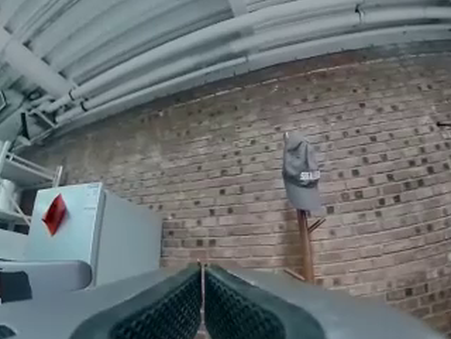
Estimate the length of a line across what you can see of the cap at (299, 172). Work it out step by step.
True size ≈ 12.6 cm
Endpoints: (282, 173), (319, 171)
Size in pixels = √((319 − 282)² + (173 − 171)²) = 37 px
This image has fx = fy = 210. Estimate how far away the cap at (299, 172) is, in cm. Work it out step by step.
Depth = focal length × true size / size in pixels = 210 × 12.6 / 37 = 71.5 cm
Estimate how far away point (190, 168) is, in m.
1.42
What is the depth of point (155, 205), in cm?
141.4
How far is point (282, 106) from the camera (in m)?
1.34
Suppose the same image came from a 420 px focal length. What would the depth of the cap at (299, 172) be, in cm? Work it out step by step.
Depth = focal length × true size / size in pixels = 420 × 12.6 / 37 = 143.0 cm
